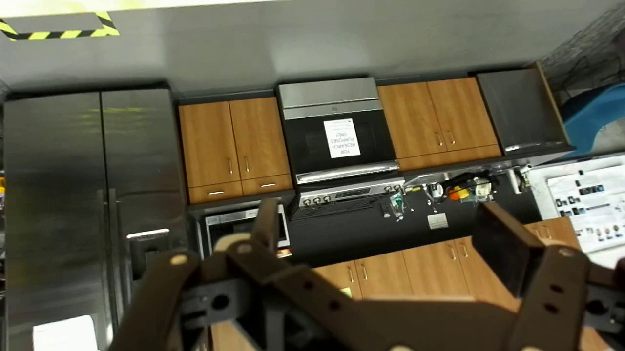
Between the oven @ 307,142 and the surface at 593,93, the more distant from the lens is the surface at 593,93.
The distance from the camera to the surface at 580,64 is 3.6 m.
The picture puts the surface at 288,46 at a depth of 2.3 m.
